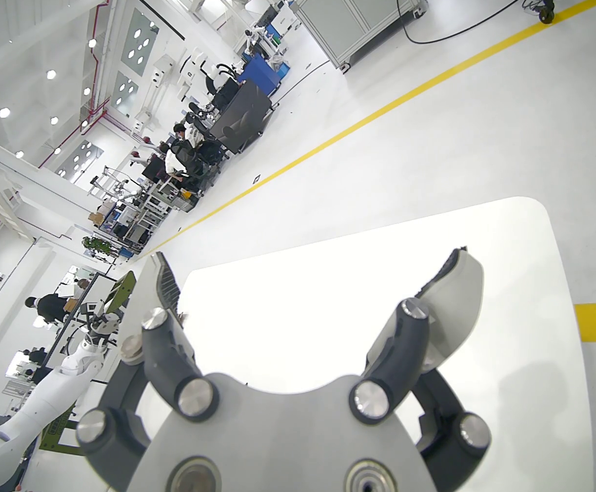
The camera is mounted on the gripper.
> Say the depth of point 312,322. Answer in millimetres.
~393 mm
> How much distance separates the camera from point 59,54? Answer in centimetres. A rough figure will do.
~415 cm
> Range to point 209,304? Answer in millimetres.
~679 mm
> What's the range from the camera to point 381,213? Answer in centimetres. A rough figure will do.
~119 cm
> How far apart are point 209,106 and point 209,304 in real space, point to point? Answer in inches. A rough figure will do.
~130 in
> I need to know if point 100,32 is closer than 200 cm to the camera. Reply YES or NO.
NO
